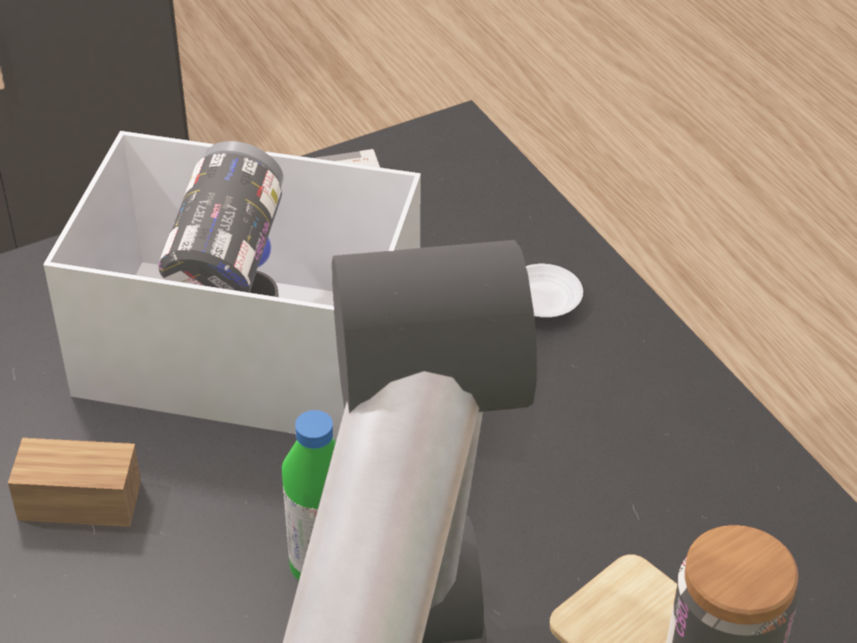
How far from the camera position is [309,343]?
1.473m

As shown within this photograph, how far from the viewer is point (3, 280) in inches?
67.42

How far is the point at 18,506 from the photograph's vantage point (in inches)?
57.86

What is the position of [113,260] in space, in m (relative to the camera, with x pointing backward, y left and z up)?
(-1.643, 0.312, 0.061)

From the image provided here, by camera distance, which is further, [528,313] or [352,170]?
[352,170]

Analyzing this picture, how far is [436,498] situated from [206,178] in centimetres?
66.9

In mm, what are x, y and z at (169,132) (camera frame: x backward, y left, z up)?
(-2883, 451, 329)

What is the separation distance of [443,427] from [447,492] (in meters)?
0.037

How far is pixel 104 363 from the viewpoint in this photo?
1.551m

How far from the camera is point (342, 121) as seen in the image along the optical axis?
328.0 centimetres

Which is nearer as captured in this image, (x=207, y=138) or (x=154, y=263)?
(x=154, y=263)

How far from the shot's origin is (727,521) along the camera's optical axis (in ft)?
4.884

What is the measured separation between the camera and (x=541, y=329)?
5.467ft

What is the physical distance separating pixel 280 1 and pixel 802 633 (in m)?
2.473

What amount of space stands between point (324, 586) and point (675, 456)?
0.706 metres

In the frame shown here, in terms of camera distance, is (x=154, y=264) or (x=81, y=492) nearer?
(x=81, y=492)

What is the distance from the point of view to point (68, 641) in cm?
139.0

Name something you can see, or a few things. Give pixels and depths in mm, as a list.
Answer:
- block [75, 482]: 1449 mm
